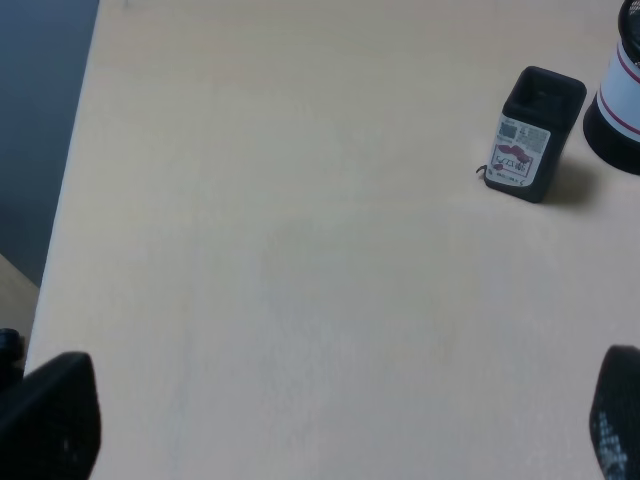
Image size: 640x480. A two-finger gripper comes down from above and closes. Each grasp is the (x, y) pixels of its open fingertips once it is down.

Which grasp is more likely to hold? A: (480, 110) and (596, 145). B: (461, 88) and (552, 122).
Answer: A

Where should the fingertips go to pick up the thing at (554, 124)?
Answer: [[488, 112], [587, 146]]

